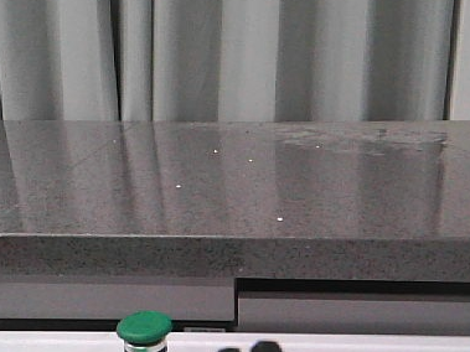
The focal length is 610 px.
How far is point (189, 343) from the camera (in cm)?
55.2
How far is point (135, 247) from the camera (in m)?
0.542
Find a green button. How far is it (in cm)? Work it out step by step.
Position in the image: (144, 326)
Edges: (117, 327), (171, 327)
Size in pixels = 171 − 117 = 54 px
Actual size ≈ 3.8 cm
Distance from the camera = focal length × actual size / size in pixels = 610 × 3.8 / 54 = 42.9 cm
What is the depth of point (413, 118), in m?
1.120
